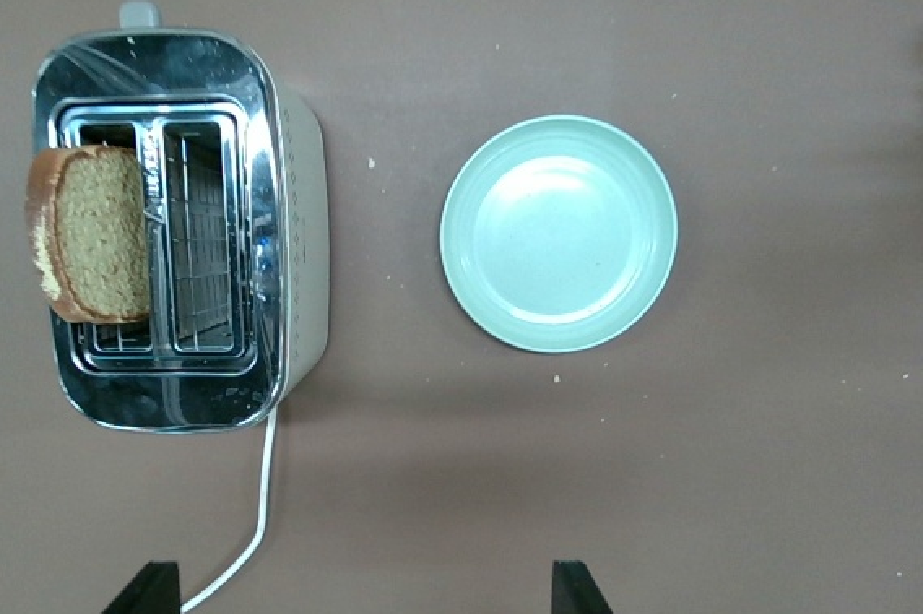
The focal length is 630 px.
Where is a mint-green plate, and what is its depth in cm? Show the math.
Position in the image: (559, 216)
Endpoints: (441, 233), (676, 233)
Size in pixels = 676 − 441 = 235 px
Actual size ≈ 19.8 cm
Depth = focal length × actual size / size in pixels = 630 × 19.8 / 235 = 53.1 cm
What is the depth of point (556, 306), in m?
0.56
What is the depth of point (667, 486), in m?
0.59
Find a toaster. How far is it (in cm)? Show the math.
Position in the image: (228, 143)
Endpoints: (169, 30), (202, 430)
Size in pixels = √((202 − 169)² + (430 − 30)²) = 401 px
Actual size ≈ 24.2 cm
Depth = focal length × actual size / size in pixels = 630 × 24.2 / 401 = 38.0 cm
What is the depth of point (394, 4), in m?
0.53
